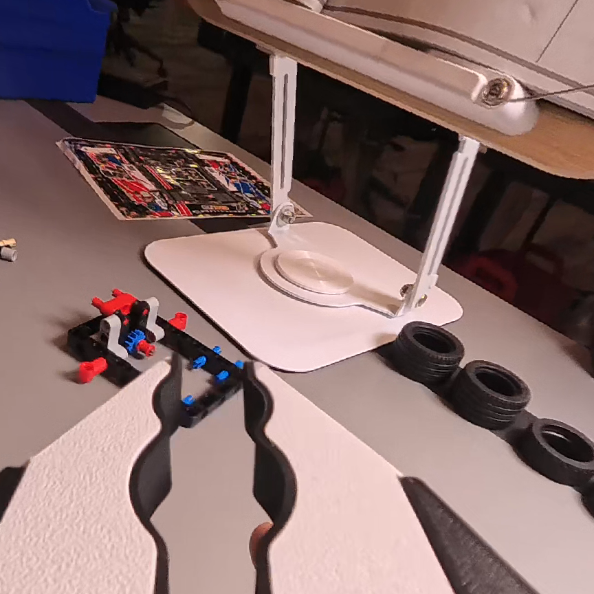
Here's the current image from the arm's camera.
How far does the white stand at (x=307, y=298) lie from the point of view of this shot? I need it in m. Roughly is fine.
The white stand at (x=307, y=298) sits about 0.41 meters away.
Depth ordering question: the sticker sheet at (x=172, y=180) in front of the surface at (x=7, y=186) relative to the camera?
no
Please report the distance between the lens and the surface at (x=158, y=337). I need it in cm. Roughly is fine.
Roughly 32 centimeters from the viewpoint.
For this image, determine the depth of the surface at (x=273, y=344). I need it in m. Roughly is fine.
Roughly 0.35 meters from the viewpoint.
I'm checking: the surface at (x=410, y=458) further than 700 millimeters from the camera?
no
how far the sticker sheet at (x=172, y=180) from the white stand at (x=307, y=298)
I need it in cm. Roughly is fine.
Around 22 centimeters.
